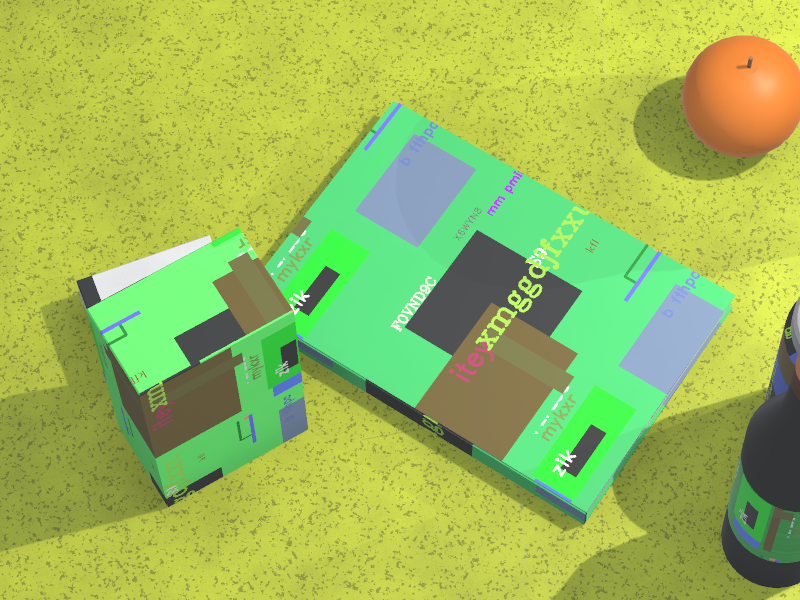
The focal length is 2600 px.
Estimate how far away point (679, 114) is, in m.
1.62
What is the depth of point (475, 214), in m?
1.57
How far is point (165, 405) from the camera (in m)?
1.39
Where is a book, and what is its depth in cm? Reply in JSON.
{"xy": [493, 309], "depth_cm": 154.0}
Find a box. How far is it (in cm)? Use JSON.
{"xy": [201, 365], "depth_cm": 137.7}
